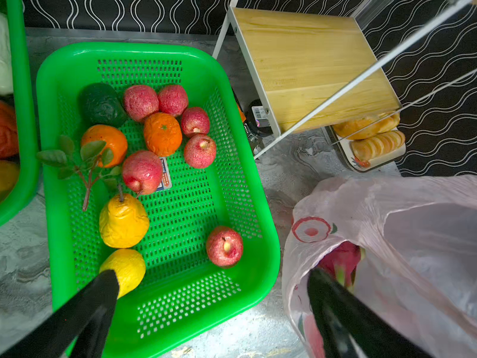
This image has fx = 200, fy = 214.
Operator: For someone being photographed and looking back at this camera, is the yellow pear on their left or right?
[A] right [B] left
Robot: [A]
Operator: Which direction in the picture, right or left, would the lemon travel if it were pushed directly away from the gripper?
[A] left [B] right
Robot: [A]
